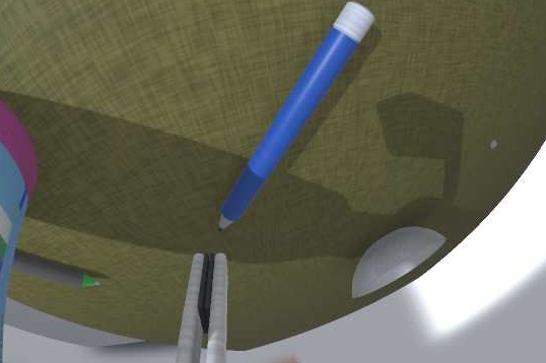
the bowl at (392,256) depth along approach from the gripper tips (centimeters)	9
L/R offset from the jaws to the marker at (51,271) (centimeters)	left by 11
the surface at (247,244) left/right of gripper	right
the marker at (298,106) alignment move from the gripper axis (centimeters)	right by 3 and up by 6
fingertips to the surface at (41,137) (centimeters)	8
the bowl lateral side vs the fingertips	right
